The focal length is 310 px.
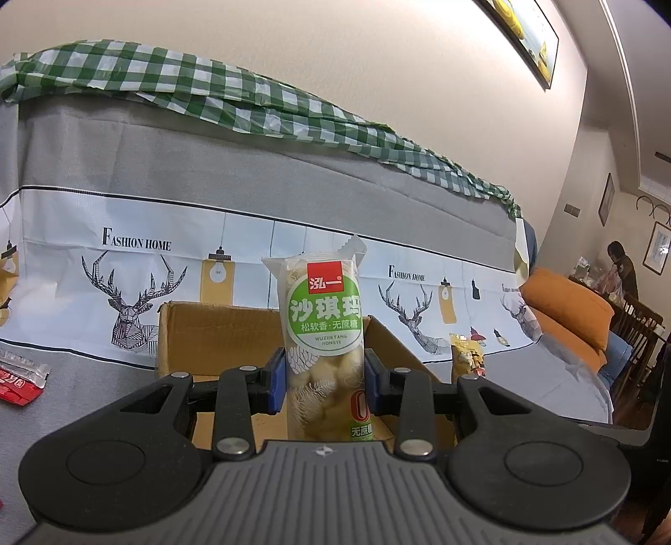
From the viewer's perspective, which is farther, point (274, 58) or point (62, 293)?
point (274, 58)

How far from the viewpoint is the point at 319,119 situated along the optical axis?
0.594 meters

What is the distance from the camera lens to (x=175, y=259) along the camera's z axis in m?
0.503

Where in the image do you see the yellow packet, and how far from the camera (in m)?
(468, 356), 0.235 m

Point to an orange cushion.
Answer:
(565,310)

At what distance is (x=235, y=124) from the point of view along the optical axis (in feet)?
1.593

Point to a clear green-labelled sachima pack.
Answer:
[323,330]

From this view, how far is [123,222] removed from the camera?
44.0 cm

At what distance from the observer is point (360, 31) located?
0.648 m

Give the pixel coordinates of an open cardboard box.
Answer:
(218,330)

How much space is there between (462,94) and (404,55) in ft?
0.970

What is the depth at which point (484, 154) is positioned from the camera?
1.047 metres

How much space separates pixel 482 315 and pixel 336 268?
0.953 meters

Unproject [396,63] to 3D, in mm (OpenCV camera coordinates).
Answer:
(204, -638, 736)

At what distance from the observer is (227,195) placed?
533 millimetres

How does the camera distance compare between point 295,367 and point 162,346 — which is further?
point 162,346

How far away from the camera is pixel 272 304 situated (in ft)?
1.934

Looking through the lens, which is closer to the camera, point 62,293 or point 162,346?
point 162,346

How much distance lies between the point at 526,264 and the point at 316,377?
1410mm

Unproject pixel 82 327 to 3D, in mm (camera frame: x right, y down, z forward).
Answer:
(-358, 68, 351)

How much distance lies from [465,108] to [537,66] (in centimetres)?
72.9
